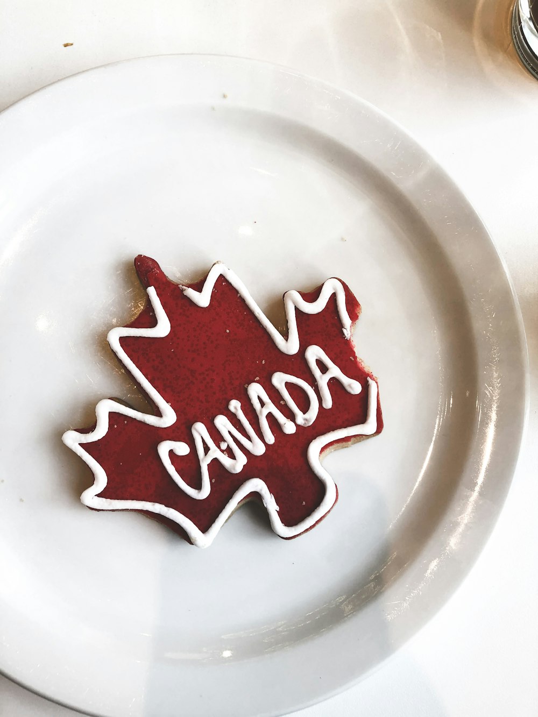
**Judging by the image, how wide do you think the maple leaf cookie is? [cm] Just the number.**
9.9

